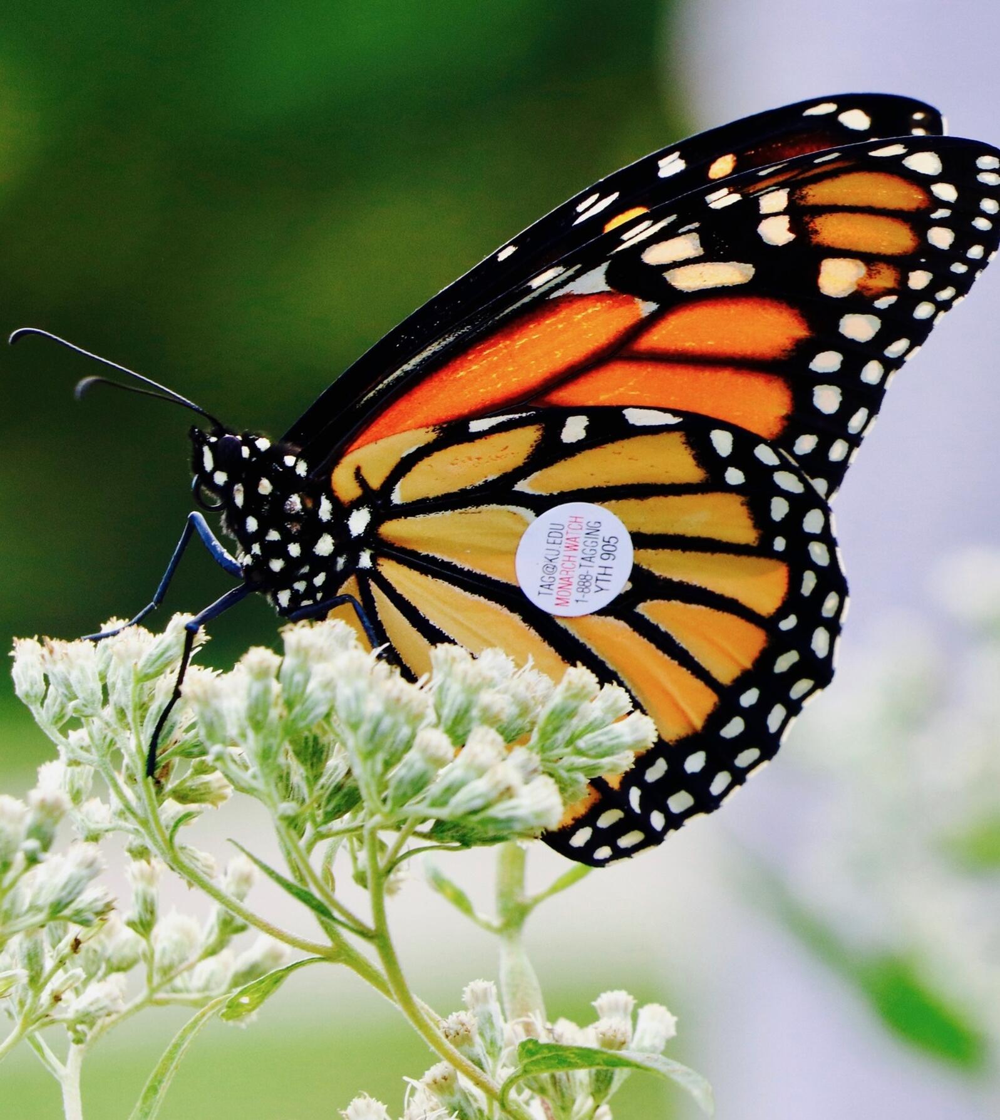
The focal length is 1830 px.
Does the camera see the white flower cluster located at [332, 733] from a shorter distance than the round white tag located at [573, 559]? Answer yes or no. yes
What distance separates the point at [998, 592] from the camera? about 7.8 inches
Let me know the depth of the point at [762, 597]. about 6.4 inches
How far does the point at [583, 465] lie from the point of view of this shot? about 6.4 inches
